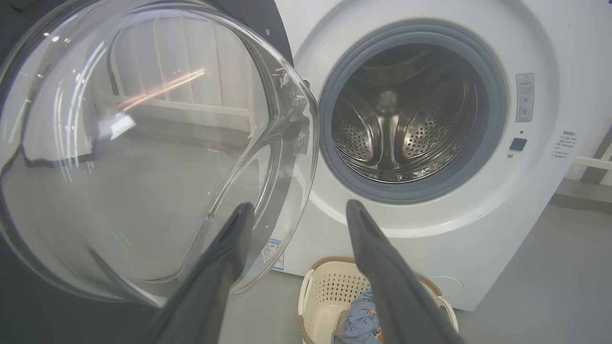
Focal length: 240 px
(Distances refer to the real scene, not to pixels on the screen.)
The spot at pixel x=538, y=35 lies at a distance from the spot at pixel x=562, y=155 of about 200 mm.
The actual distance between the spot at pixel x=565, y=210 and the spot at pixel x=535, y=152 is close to 1111 mm.
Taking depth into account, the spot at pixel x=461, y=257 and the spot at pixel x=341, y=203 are 282 mm apart.
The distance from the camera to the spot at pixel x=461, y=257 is 501 mm.
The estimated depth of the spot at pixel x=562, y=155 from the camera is 372 mm.
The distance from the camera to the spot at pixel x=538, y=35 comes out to 319 mm.
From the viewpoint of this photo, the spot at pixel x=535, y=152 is 390 mm away.
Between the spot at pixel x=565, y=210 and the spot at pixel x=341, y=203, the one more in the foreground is the spot at pixel x=341, y=203.
